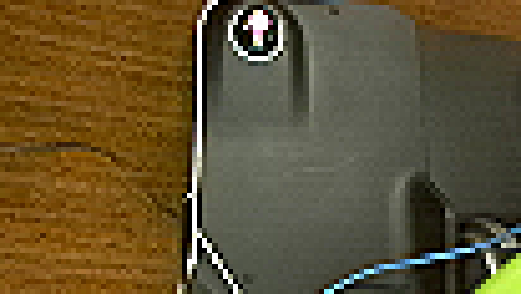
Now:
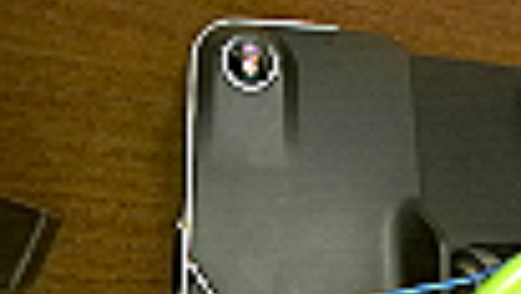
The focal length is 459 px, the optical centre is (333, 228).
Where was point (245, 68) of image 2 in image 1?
[250, 38]
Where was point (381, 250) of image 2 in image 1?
[389, 222]
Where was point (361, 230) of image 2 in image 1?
[369, 201]
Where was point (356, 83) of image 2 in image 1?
[363, 55]
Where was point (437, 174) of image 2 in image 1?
[444, 148]
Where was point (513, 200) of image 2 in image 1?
[519, 174]
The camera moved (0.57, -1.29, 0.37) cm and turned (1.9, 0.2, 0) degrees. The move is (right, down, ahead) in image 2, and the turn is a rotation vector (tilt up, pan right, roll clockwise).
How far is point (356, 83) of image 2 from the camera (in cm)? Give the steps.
Same point in image 1: (363, 55)
Lens distortion: small
Corrected for the turn = (363, 55) rotated by (-1.9, -0.2, 0) degrees = (361, 72)
Disparity in y = 72 − 83 = -11 px
Pixels from centre = 72 − 228 = -156 px
Depth = (focal length × move down − pixels from centre × move ahead) / disparity = (459 × (-1.29) − (-156) × 0.37) / (-11) = (-592.11 − (-57.72)) / (-11) = -534.39 / (-11) = 48.6 cm
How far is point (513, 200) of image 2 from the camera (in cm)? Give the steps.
Same point in image 1: (519, 174)
Lens distortion: small
Corrected for the turn = (519, 174) rotated by (-1.9, -0.2, 0) degrees = (517, 189)
Disparity in y = 189 − 200 = -11 px
Pixels from centre = 189 − 228 = -39 px
Depth = (focal length × move down − pixels from centre × move ahead) / disparity = (459 × (-1.29) − (-39) × 0.37) / (-11) = (-592.11 − (-14.43)) / (-11) = -577.68 / (-11) = 52.5 cm
